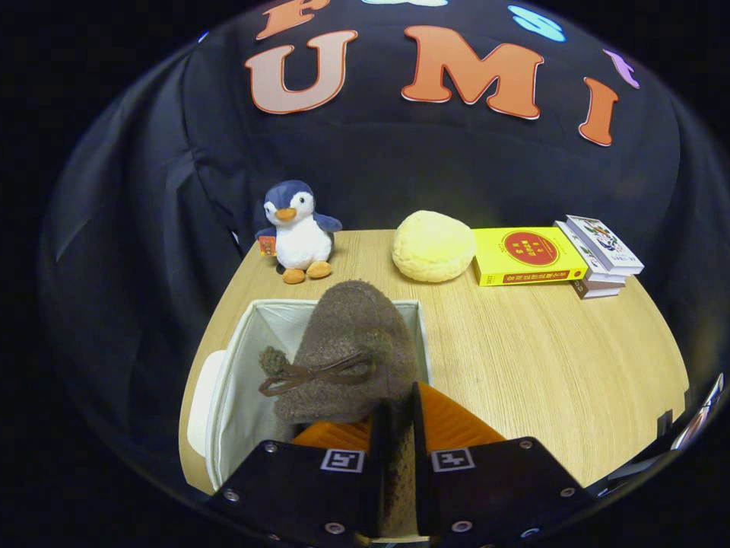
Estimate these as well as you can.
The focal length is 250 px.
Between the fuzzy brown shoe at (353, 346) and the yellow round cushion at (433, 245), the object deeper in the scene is the yellow round cushion.
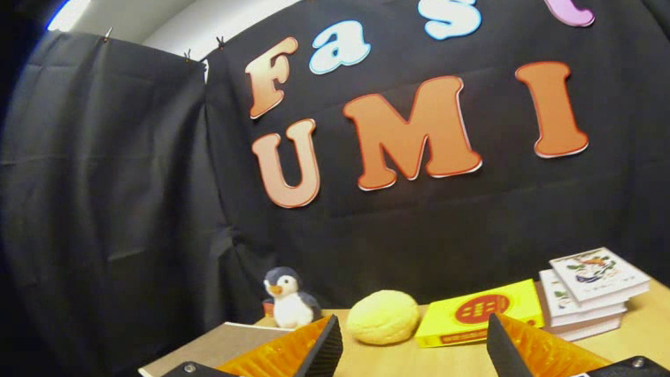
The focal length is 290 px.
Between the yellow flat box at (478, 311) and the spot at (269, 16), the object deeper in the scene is the spot at (269, 16).
